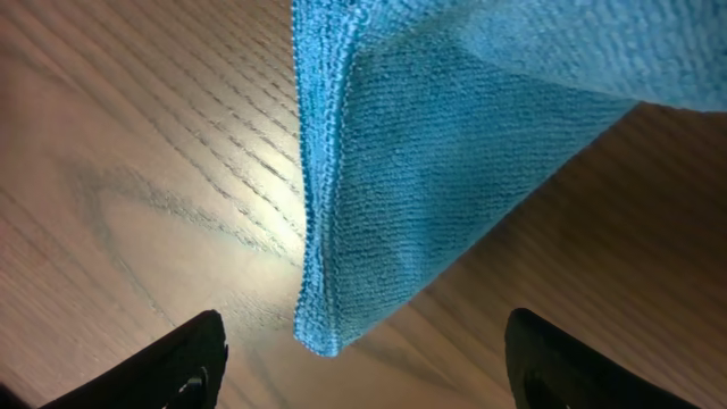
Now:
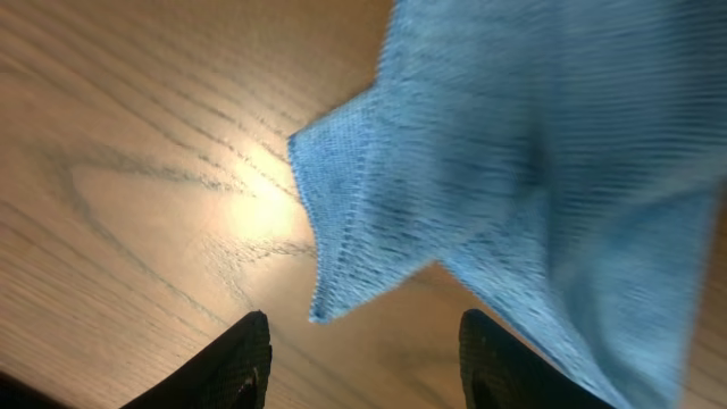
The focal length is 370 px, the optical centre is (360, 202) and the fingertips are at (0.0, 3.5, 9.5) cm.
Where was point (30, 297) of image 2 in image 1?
[32, 309]
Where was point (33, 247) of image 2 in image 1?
[46, 262]
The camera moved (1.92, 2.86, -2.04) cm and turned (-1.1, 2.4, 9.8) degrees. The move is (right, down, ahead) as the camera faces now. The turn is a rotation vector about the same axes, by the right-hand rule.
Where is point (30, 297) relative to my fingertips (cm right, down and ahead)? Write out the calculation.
Same point in image 1: (32, 309)
Lens distortion: small
With the camera's turn undone = (32, 309) rotated by (1.1, -2.4, -9.8) degrees = (29, 362)
Disparity in y = 362 - 297 = 65 px
Pixels from centre = 362 - 202 = 160 px
Depth = (focal length * move down - pixels from centre * move ahead) / disparity = (370 * 2.86 - 160 * (-2.04)) / 65 = (1058.2 - (-326.4)) / 65 = 1384.6 / 65 = 21.3 cm
Right of the camera: about -19.3 cm
Down from the camera: about 5.5 cm
From the fingertips = (right, down, depth) - fingertips = (-19.3, 5.5, 21.3) - (0.0, 3.5, 9.5) = (-19.3, 2.0, 11.8) cm
Between the fingers? no
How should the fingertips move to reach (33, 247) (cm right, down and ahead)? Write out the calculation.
Same point in image 1: (46, 262)
Lens distortion: small
With the camera's turn undone = (46, 262) rotated by (1.1, -2.4, -9.8) degrees = (35, 312)
Disparity in y = 312 - 247 = 65 px
Pixels from centre = 312 - 202 = 110 px
Depth = (focal length * move down - pixels from centre * move ahead) / disparity = (370 * 2.86 - 110 * (-2.04)) / 65 = (1058.2 - (-224.4)) / 65 = 1282.6 / 65 = 19.7 cm
Right of the camera: about -17.6 cm
Down from the camera: about 2.4 cm
From the fingertips = (right, down, depth) - fingertips = (-17.6, 2.4, 19.7) - (0.0, 3.5, 9.5) = (-17.6, -1.1, 10.2) cm
Between the fingers? no
